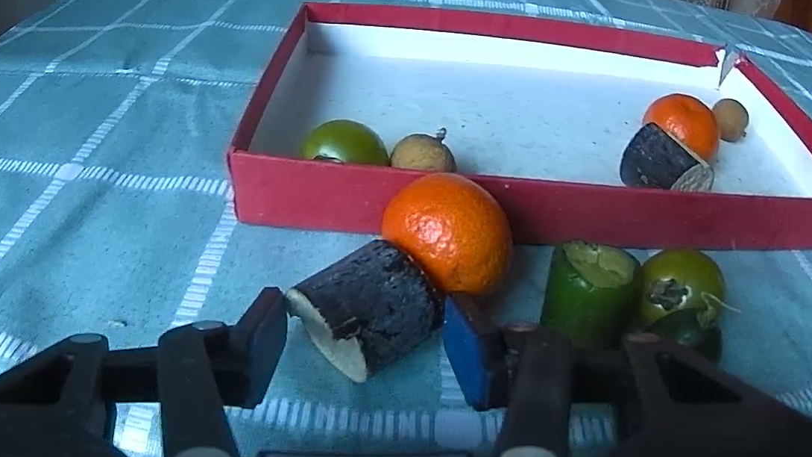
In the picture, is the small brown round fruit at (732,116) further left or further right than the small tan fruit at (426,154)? right
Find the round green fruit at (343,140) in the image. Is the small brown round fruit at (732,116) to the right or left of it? right
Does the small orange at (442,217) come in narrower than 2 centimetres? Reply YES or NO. NO
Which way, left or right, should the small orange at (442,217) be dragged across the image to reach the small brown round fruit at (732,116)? right
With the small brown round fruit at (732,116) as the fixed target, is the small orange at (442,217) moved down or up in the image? up
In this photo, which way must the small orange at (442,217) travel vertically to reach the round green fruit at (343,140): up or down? up
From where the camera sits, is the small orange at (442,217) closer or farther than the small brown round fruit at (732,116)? closer
